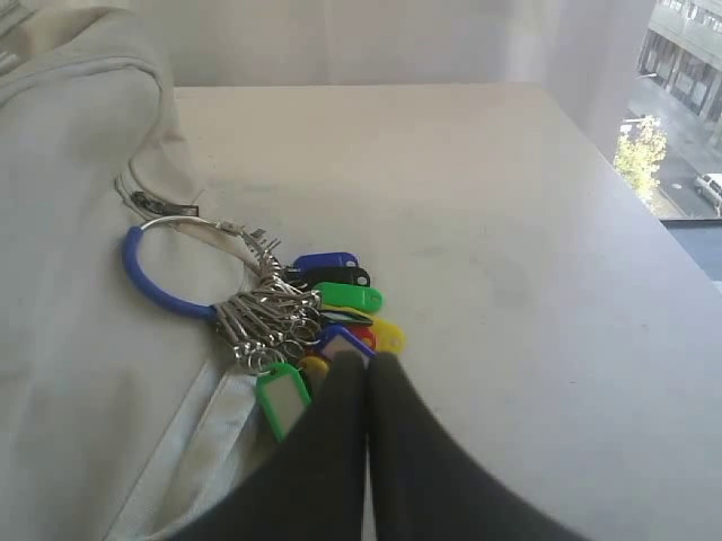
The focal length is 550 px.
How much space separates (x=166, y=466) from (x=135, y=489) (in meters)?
0.015

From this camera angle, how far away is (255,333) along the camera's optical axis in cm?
29.5

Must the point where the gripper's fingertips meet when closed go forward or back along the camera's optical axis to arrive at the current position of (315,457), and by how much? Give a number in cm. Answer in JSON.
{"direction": "back", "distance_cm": 4.3}

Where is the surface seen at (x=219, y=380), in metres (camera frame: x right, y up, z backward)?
(-0.070, -0.066, -0.276)

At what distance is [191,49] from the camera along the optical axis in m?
0.738

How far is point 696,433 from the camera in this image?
0.300m

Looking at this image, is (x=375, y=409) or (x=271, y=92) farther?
(x=271, y=92)

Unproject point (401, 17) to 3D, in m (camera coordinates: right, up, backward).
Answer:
(0.053, 0.295, -0.720)

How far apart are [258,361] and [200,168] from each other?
0.982ft

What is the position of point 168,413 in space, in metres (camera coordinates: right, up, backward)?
(-0.087, -0.076, -0.254)

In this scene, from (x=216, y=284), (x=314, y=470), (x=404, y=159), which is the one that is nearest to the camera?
(x=314, y=470)

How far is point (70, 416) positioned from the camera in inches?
9.14

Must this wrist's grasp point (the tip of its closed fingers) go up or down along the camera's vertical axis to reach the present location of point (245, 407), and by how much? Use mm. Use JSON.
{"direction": "down", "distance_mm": 43}

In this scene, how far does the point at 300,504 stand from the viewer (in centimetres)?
6.6

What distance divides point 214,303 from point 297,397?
2.85 inches

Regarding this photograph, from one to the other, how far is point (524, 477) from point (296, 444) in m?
0.234

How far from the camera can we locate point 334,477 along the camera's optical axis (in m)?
0.072

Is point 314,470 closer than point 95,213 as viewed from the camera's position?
Yes

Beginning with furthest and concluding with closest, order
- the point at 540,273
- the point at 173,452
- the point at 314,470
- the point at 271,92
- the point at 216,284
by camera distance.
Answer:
the point at 271,92 → the point at 540,273 → the point at 216,284 → the point at 173,452 → the point at 314,470

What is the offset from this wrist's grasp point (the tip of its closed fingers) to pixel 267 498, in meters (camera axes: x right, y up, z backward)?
(-0.013, 0.003, 0.053)

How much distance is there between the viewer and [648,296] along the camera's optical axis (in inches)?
15.36

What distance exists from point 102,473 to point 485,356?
217 mm

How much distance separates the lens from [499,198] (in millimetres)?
495

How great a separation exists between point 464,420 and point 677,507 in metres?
0.106

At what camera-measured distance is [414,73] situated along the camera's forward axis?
0.766 metres

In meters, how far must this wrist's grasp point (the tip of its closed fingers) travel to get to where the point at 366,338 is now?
0.215

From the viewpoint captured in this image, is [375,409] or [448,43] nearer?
[375,409]
